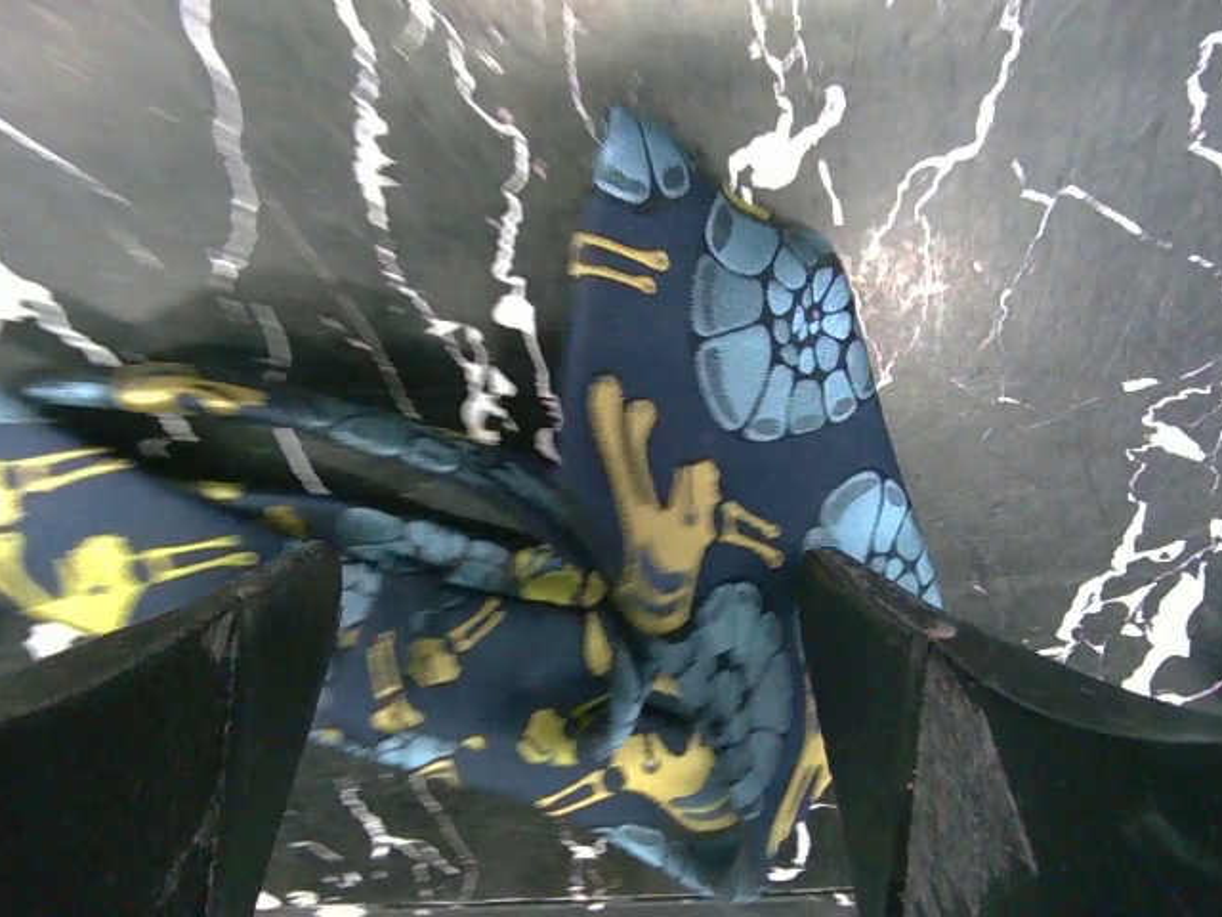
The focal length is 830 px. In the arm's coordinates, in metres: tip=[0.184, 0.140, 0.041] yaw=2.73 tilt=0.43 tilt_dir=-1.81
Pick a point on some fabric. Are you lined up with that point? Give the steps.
Fabric: pixel (569, 667)
Spot straight below the gripper: (582, 478)
Offset right in the image ~ -0.003 m
Offset up in the image ~ -0.042 m
Image right, in the arm's axes = (cos(yaw), sin(yaw)) = (cos(2.73), sin(2.73)) = (-0.916, 0.400)
Image up, in the arm's axes = (-sin(yaw), cos(yaw)) = (-0.400, -0.916)
Move = offset right * image right + offset up * image up = -0.003 * (-0.916, 0.400) + (-0.042) * (-0.400, -0.916) = (0.020, 0.037) m
New position = tip + move = (0.184, 0.140) + (0.020, 0.037) = (0.204, 0.177) m
Length of the move = sqrt(0.020**2 + 0.037**2) = 0.042 m
Lined up (within 0.02 m)? 0.042 >= 0.02, so no
